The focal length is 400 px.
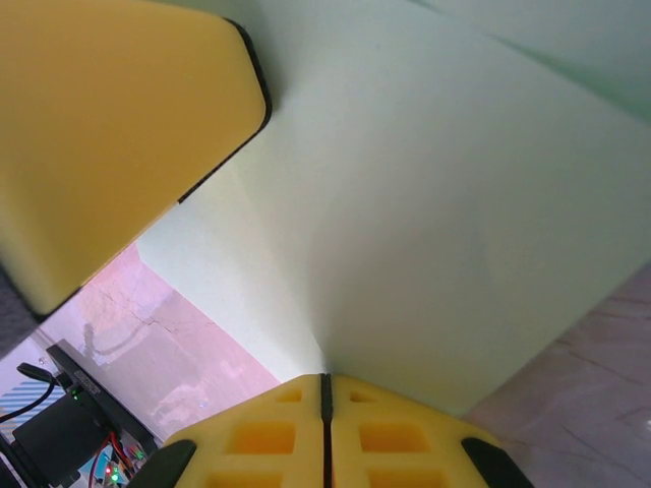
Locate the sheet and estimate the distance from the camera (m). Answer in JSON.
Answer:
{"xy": [437, 224], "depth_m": 0.055}

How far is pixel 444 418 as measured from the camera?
6.8cm

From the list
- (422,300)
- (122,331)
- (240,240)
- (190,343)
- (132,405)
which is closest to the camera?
(422,300)

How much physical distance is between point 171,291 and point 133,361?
11.7cm

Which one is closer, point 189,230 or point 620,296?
point 620,296

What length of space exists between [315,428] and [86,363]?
1.165 ft

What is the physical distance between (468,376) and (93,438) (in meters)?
0.391

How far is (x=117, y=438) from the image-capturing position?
0.361m

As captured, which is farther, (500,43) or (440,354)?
(440,354)

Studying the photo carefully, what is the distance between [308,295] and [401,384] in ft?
0.083

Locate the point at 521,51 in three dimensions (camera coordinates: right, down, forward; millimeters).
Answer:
(20, -19, 39)

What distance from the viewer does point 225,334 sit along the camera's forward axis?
0.395 ft

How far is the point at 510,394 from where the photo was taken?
61 millimetres

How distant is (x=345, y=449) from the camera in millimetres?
60

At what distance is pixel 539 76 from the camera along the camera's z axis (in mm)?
39

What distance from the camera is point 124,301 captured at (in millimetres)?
172

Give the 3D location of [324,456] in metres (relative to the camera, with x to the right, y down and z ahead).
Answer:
(0.001, 0.033, 0.062)

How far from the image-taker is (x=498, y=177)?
0.152 feet
